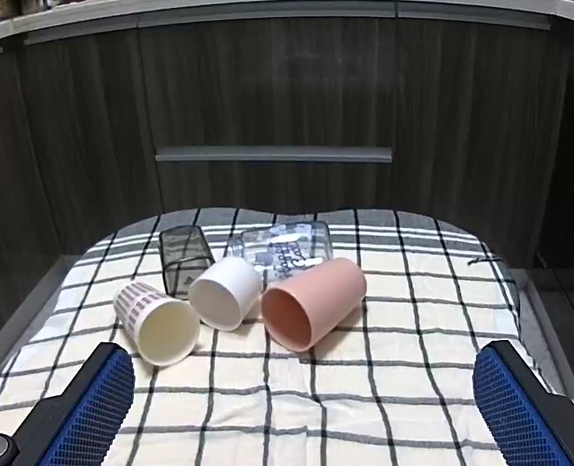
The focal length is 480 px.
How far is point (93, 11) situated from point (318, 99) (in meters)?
0.58

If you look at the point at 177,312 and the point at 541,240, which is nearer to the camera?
the point at 177,312

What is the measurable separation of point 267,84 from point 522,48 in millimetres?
592

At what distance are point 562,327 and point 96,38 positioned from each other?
129.9 centimetres

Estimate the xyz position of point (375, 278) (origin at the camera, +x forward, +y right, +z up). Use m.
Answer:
(0.598, 0.112, -0.057)

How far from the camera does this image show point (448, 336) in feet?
1.62

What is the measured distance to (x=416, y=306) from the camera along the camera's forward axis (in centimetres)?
54.5

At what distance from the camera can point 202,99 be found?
1094 millimetres

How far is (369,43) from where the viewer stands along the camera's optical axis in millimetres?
978

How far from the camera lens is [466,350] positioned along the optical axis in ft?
1.55

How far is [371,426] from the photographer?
0.40m

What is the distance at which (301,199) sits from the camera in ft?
3.94

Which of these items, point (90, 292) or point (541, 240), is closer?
point (90, 292)

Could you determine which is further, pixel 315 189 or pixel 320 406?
pixel 315 189

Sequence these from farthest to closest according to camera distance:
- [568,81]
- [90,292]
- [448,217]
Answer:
[448,217] → [568,81] → [90,292]

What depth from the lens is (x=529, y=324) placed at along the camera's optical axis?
1119 mm

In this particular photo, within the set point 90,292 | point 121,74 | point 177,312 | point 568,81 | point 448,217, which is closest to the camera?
point 177,312

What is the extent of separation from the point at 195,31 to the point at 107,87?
274 mm

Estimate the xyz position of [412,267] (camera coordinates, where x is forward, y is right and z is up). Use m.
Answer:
(0.612, 0.163, -0.045)

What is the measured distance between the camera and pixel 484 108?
1.01m

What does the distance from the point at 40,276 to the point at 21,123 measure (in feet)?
1.48

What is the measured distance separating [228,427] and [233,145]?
83.8 centimetres

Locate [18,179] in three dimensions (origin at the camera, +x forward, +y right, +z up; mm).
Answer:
(1156, -732, 140)
